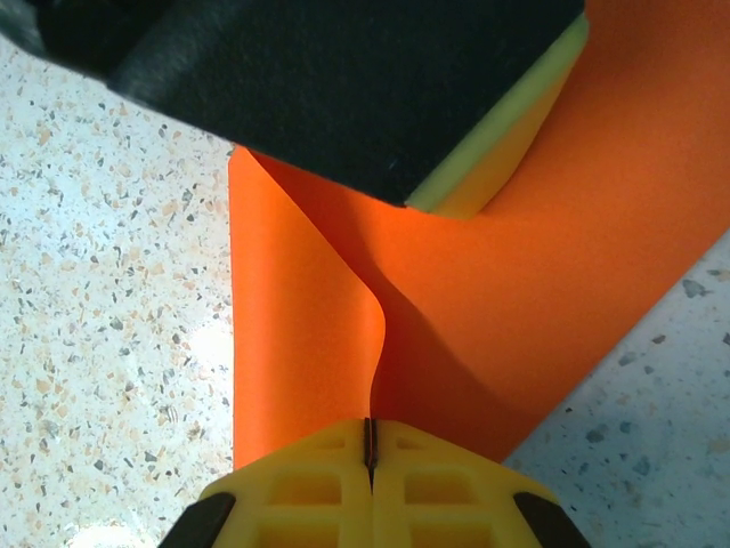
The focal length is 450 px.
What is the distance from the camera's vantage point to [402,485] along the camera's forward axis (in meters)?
0.066

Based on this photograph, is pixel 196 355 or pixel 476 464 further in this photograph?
pixel 196 355

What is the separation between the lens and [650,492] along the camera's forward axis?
0.086m

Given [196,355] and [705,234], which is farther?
[196,355]

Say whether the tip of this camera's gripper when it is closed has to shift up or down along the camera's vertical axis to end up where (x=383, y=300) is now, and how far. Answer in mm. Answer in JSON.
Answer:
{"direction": "up", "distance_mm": 30}

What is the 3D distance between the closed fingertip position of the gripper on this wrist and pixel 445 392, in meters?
0.019

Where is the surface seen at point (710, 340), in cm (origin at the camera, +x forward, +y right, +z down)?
(8.5, 6.6, 1.2)

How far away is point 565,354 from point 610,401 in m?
0.013

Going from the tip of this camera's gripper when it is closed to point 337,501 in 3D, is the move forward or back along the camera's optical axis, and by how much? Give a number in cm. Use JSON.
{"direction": "back", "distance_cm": 2.2}

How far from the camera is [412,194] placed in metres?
0.061

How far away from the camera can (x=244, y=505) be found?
0.061 meters

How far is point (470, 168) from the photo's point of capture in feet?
0.206

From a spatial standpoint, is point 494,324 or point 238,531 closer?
point 238,531

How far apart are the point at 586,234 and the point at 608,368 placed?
0.090ft

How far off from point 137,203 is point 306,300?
0.061 m

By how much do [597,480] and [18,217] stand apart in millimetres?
174

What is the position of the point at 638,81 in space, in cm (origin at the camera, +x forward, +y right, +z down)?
(8.9, 5.5, -4.0)

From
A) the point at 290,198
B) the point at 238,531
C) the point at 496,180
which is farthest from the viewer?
the point at 290,198

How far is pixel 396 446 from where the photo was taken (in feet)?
0.257

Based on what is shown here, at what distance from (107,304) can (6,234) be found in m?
0.047

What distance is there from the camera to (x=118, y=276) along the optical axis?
126mm

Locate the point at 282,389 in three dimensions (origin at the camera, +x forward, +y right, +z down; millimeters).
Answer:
(106, -20, 26)

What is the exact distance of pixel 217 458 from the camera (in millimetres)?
114

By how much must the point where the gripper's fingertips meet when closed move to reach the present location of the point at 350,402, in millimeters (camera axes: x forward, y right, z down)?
(11, -5, -6)

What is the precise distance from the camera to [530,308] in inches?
3.66

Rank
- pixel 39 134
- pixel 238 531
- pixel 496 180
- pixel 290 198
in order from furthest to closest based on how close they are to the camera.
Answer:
pixel 39 134
pixel 290 198
pixel 496 180
pixel 238 531

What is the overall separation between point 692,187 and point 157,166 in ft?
0.422
